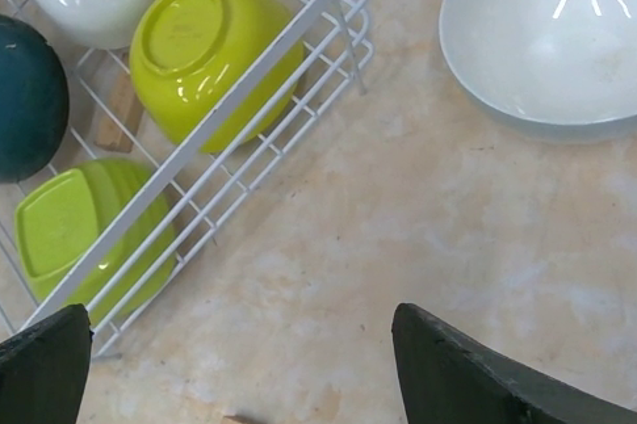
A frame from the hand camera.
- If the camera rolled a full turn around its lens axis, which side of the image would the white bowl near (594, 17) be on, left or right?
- right
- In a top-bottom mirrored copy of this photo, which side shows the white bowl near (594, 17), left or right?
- right
